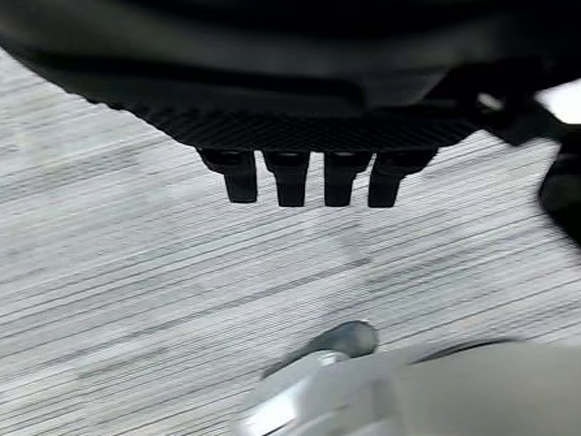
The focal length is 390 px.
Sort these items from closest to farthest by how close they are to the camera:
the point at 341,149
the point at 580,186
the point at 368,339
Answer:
the point at 341,149
the point at 580,186
the point at 368,339

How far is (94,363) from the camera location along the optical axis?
581 mm

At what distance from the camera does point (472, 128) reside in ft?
0.218

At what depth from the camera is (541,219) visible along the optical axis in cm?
62.7

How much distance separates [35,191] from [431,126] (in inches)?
27.56

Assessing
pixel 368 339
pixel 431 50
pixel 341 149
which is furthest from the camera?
pixel 368 339

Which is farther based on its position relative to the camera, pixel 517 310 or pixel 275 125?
pixel 517 310

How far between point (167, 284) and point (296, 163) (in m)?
0.528

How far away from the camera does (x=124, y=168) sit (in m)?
0.642

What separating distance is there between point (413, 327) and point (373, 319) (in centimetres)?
6.5

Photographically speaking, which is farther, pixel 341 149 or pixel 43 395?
pixel 43 395

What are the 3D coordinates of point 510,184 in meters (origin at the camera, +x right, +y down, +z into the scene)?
(0.366, -0.056, 0.639)

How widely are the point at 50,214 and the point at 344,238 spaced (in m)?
0.451

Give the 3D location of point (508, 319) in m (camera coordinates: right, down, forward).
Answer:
(0.347, 0.161, 0.593)

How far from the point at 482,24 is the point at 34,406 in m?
0.713

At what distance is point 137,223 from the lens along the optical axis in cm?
62.5

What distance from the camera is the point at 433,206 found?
0.631 metres

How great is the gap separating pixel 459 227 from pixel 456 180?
7.8 cm

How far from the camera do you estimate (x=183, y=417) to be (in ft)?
1.855

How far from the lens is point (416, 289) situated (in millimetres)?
603

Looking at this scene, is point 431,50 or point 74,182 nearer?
point 431,50

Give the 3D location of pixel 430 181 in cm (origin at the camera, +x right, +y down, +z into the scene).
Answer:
(23.1, -6.0, 64.0)

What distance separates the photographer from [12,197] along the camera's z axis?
0.630 metres
